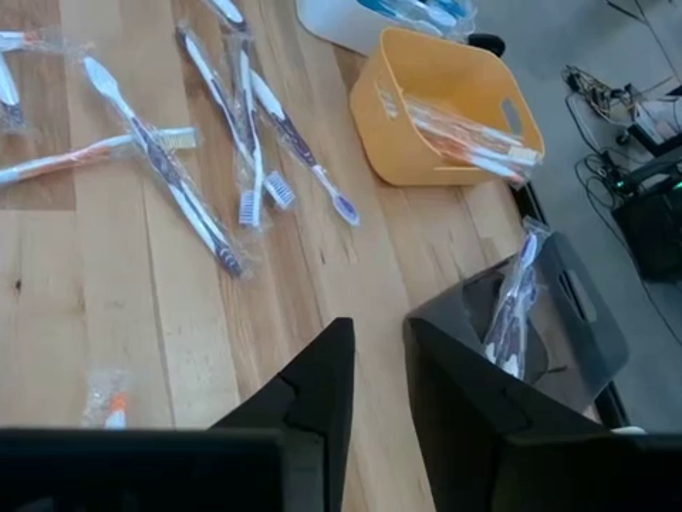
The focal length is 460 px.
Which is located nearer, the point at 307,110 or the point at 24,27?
the point at 24,27

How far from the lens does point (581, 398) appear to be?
0.39 m

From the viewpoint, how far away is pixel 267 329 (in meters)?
0.34

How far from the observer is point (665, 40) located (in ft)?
14.68

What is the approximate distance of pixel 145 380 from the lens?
282 millimetres

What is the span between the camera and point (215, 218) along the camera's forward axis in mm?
348

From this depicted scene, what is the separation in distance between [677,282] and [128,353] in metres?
3.14

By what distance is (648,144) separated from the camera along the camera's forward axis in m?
2.97

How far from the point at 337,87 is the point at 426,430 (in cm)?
45.0

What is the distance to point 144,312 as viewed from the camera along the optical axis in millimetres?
297

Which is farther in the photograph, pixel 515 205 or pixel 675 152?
pixel 675 152

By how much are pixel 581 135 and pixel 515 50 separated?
0.66 m

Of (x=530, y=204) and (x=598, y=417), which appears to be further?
(x=530, y=204)

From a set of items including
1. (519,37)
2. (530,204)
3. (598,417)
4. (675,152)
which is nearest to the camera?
(598,417)

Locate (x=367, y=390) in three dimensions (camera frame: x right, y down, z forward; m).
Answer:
(0.021, 0.105, 0.363)

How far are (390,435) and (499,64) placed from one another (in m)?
0.42

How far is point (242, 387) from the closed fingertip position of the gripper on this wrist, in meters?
0.23

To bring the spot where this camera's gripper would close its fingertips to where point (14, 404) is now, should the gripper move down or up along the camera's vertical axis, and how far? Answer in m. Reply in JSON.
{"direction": "down", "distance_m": 0.061}

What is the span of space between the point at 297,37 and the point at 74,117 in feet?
0.83

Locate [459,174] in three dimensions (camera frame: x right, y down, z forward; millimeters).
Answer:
(122, -84, 475)

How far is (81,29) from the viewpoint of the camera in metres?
0.35

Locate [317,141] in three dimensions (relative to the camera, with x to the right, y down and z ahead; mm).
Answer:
(-22, -109, 439)

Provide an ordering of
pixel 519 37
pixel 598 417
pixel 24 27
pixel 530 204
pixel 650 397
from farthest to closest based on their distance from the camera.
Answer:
pixel 519 37 > pixel 650 397 > pixel 530 204 > pixel 598 417 > pixel 24 27

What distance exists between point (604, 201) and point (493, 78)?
251.6 cm

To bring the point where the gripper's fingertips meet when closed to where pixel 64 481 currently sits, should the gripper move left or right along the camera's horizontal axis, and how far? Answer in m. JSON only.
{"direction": "left", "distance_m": 0.032}

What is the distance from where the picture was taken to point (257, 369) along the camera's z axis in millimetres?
323

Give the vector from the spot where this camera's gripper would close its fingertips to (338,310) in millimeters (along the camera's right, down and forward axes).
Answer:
(-12, 26, 269)
